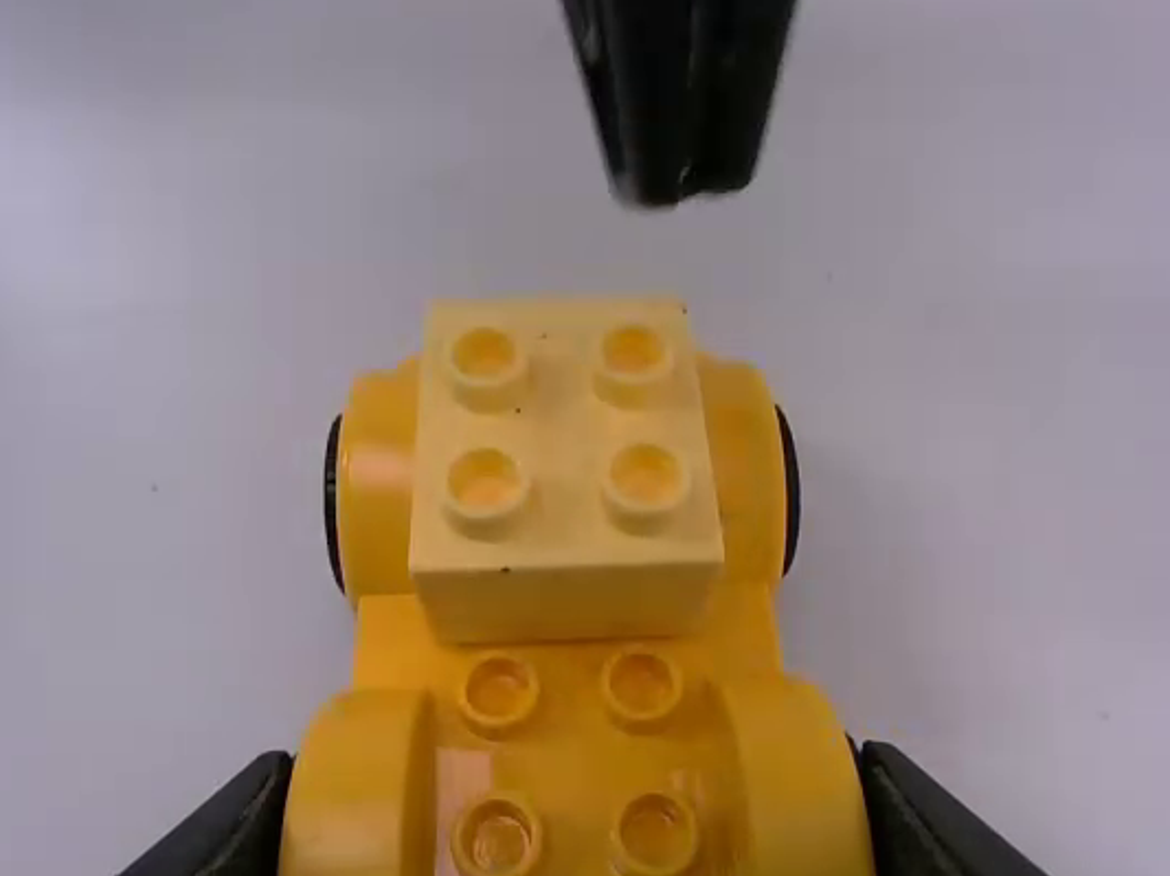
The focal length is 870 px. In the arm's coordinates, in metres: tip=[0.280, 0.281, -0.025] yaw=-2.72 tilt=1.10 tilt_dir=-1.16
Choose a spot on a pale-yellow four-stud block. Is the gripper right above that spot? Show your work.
Pale-yellow four-stud block: pixel (567, 464)
Going straight down, the gripper lands at: (581, 800)
Error right in the picture ≈ -0.002 m
Error up in the picture ≈ 0.025 m
Picture right, in the arm's axes = (cos(yaw), sin(yaw)) = (cos(-2.72), sin(-2.72)) = (-0.912, -0.409)
Picture up, in the arm's axes = (-sin(yaw), cos(yaw)) = (0.409, -0.912)
Move = error right × picture right + error up × picture up = -0.002 × (-0.912, -0.409) + 0.025 × (0.409, -0.912) = (0.012, -0.022) m
New position = tip + move = (0.280, 0.281) + (0.012, -0.022) = (0.292, 0.259) m
Distance to move = √(0.012² + (-0.022)²) = 0.025 m
Lined up (within 0.02 m)? 0.025 ≥ 0.02, so no
